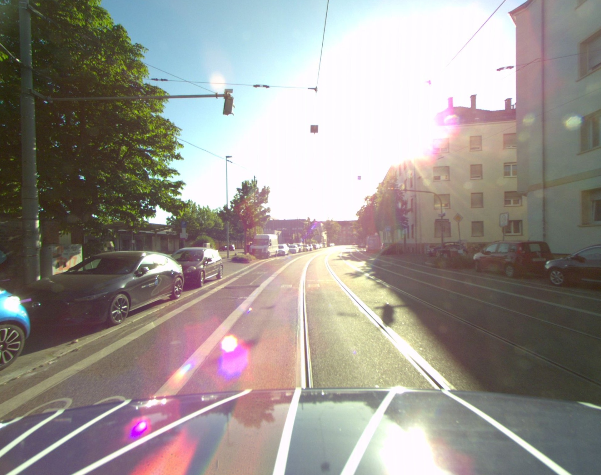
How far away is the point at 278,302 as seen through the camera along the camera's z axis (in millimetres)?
8052

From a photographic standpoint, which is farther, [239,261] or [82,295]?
[239,261]

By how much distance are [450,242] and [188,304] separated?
31.3 meters

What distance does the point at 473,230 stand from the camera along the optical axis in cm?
3178

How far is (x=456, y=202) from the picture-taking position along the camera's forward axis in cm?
3204

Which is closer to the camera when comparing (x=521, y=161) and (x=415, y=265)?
(x=521, y=161)

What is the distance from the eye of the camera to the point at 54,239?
8.70m

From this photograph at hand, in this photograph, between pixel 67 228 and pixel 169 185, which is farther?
pixel 169 185

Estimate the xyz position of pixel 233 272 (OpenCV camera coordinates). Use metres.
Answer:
(-4.06, 2.12, 16.96)

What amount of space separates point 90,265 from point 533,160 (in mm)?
19504

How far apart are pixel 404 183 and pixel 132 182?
121ft

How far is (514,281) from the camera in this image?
1130 cm

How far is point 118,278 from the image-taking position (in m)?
6.27

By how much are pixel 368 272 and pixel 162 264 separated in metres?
10.4

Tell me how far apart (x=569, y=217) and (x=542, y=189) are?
6.63 ft

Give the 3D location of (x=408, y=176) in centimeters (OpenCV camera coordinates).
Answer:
(1409, -789, 3770)

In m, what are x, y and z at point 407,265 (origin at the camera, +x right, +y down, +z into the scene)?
(7.02, 1.88, 18.80)

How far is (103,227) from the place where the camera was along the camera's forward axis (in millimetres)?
11935

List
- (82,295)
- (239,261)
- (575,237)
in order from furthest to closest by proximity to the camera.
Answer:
(239,261) → (575,237) → (82,295)

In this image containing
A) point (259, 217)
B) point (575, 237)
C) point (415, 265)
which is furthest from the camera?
point (259, 217)

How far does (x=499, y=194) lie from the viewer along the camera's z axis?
31.4 metres

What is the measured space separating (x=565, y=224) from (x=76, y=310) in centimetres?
1820

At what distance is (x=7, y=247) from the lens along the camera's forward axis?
7376 millimetres
